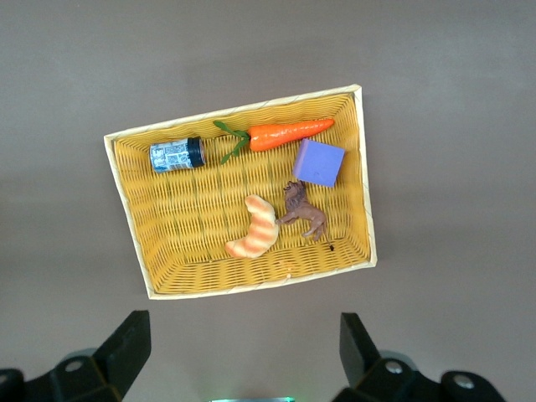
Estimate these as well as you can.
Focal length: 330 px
Q1. Tell me how far into the scene the yellow basket @ (243, 193) sits, measured from the camera.
A1. 0.566 metres

Q2. Determine whether the purple block @ (318, 162) is wider than 0.2 metres. (Y/N)
A2. N

Q3. Jaw opening for the black-capped cylinder @ (176, 154)?
A3. 0.044 metres

Q4. What's the spatial distance between the yellow basket @ (243, 193) and the orange-striped crescent @ (255, 229)?
A4. 0.068 metres

Q5. Length of the straight line joining the purple block @ (318, 162) and the carrot @ (280, 134)?
A5. 0.076 metres

Q6. What does the black-capped cylinder @ (176, 154) measure lengthwise?
A6. 0.080 metres

